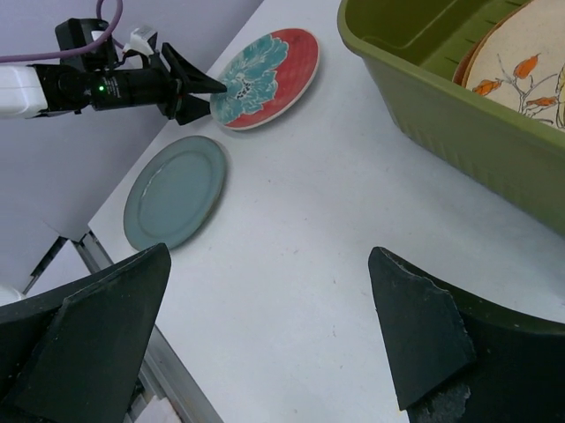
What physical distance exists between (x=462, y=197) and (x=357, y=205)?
0.12 metres

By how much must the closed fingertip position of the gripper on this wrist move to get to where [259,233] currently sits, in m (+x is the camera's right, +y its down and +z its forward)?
(-0.025, 0.006, 0.326)

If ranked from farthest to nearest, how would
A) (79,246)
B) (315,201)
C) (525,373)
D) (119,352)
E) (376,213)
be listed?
1. (79,246)
2. (315,201)
3. (376,213)
4. (119,352)
5. (525,373)

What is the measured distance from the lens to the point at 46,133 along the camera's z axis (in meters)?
0.63

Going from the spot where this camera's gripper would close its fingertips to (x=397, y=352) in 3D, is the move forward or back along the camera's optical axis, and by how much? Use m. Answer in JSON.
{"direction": "back", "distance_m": 0.034}

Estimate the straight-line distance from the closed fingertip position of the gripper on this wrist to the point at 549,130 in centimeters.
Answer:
17.2

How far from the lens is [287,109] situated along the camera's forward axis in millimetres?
555

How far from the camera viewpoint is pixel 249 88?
615 millimetres

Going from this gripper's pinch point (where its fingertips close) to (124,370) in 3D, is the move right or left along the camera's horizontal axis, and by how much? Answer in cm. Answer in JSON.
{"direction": "left", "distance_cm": 4.5}

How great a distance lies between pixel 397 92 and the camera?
31.3 centimetres

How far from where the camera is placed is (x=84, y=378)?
0.290ft

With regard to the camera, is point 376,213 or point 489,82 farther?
point 376,213

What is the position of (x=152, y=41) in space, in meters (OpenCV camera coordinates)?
(-0.216, -0.290, 0.566)

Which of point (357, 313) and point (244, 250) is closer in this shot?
point (357, 313)

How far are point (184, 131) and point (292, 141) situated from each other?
264 mm

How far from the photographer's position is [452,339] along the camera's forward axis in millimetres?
79

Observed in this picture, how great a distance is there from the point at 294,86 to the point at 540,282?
0.42 m

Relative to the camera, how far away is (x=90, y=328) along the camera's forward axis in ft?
0.30

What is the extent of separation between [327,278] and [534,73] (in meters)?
0.28

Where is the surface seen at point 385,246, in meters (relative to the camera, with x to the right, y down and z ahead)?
(0.113, 0.033, 0.381)

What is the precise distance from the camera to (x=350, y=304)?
37.2 cm

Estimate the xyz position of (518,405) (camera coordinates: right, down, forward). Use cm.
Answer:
(4.2, 3.4, 6.1)

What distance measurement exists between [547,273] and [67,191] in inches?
30.78

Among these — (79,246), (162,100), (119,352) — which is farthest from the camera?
(79,246)

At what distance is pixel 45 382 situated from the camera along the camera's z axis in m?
0.07

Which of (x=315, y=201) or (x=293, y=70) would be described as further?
(x=293, y=70)

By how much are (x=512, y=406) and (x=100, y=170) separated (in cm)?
79.1
